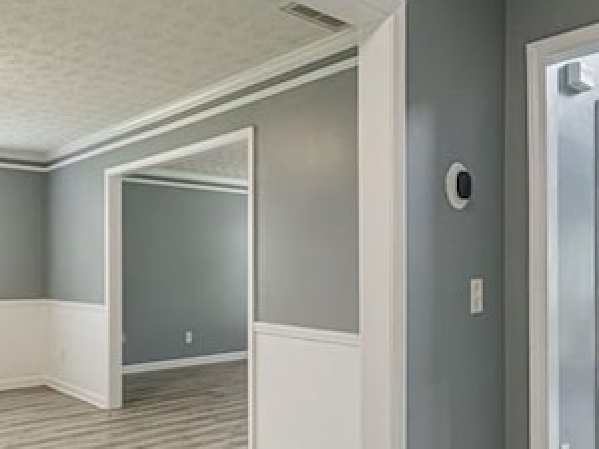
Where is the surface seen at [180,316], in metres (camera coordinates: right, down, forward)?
(-1.56, 1.20, 7.46)

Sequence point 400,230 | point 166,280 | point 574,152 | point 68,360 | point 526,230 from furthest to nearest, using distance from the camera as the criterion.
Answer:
point 166,280 → point 68,360 → point 574,152 → point 526,230 → point 400,230

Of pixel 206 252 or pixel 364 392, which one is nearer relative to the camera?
pixel 364 392

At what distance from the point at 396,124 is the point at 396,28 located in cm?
32

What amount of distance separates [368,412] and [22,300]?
5012 millimetres

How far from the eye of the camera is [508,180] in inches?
103

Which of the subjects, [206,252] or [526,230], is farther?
[206,252]

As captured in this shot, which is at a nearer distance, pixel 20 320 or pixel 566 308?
pixel 566 308

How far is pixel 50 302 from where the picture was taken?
597 cm

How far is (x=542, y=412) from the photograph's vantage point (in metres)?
2.47

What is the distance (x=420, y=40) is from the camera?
7.26 feet

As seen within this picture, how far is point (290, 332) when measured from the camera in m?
3.58

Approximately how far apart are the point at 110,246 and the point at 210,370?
2.68 meters

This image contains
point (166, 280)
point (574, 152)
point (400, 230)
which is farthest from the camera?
point (166, 280)

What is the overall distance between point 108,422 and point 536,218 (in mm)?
3687

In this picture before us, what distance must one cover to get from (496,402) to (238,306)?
5883 millimetres

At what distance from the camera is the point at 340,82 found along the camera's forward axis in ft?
11.1

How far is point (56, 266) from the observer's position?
233 inches

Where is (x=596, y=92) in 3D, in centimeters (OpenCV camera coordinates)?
(144, -64, 328)

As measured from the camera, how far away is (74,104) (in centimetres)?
435

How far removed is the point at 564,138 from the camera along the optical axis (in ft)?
9.72

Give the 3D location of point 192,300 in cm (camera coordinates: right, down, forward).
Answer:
(-143, 101, 762)

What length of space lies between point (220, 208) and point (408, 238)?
6.09 metres
